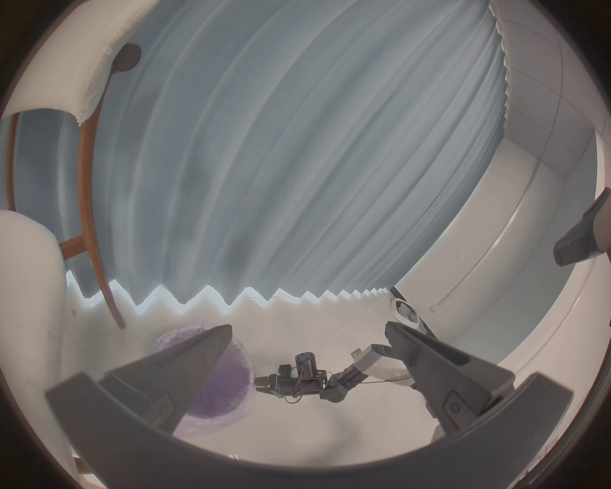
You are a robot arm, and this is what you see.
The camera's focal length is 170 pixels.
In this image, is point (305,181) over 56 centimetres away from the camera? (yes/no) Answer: no
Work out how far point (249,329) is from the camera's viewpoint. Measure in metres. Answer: roughly 0.695 metres
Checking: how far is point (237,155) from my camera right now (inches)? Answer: roughly 14.5 inches
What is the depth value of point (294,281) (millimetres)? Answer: roughly 892 millimetres
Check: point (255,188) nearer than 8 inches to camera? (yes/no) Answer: no
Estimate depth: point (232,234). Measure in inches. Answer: roughly 21.1 inches
